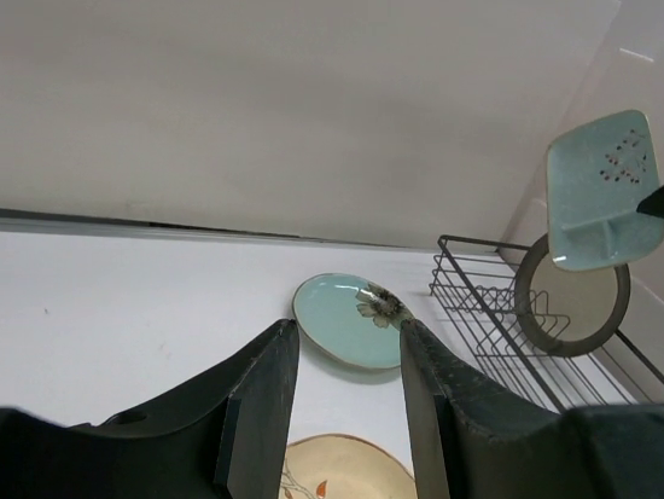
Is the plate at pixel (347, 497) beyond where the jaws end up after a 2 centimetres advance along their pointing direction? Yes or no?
Yes

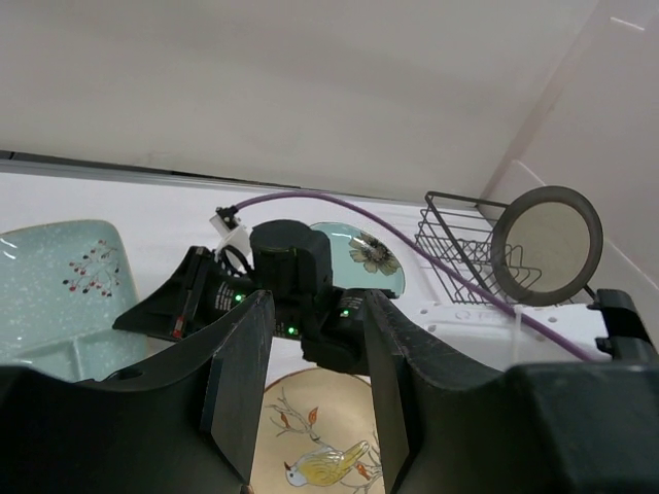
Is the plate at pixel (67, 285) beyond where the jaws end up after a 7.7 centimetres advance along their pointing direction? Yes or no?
Yes

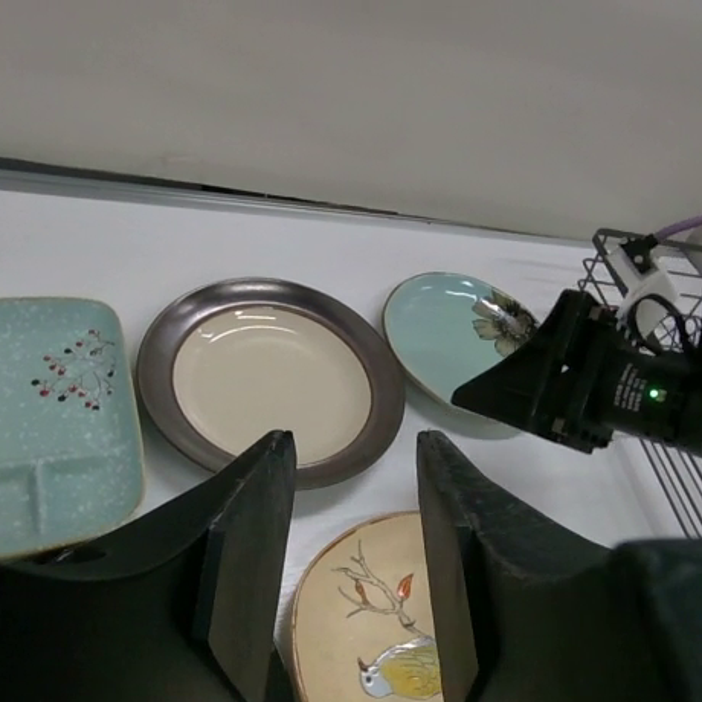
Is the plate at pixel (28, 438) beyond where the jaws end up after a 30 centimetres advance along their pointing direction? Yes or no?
No

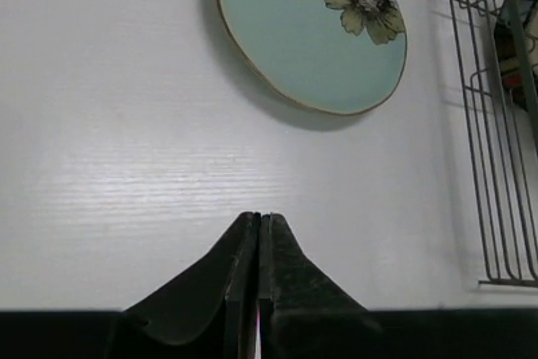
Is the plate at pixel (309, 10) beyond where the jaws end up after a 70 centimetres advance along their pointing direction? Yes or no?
No

